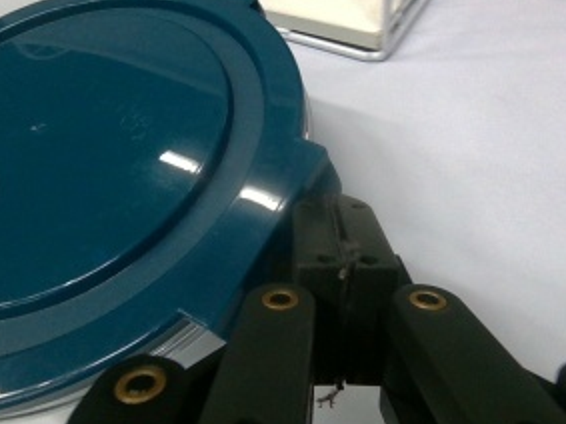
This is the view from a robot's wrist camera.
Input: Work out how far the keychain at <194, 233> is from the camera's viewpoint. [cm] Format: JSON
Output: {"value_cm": null}
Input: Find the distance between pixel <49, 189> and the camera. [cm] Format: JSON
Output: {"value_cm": 10.7}
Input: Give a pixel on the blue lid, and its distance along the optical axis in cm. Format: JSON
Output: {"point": [65, 201], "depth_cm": 10.2}
